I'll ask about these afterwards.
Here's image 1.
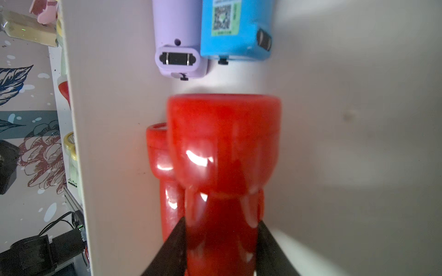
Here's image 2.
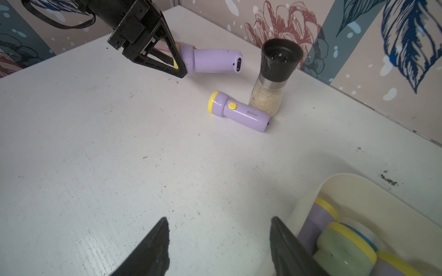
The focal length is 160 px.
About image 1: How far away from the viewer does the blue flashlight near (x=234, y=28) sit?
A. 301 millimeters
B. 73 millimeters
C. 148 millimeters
B. 73 millimeters

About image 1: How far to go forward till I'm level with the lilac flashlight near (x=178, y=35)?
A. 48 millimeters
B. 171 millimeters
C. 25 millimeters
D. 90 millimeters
A. 48 millimeters

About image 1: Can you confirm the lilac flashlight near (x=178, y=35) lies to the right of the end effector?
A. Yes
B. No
B. No

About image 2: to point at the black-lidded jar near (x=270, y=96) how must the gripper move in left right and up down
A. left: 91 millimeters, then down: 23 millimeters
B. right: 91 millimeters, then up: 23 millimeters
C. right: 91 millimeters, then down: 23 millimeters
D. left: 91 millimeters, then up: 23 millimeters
B. right: 91 millimeters, then up: 23 millimeters

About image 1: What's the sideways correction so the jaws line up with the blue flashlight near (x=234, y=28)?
right: 6 millimeters

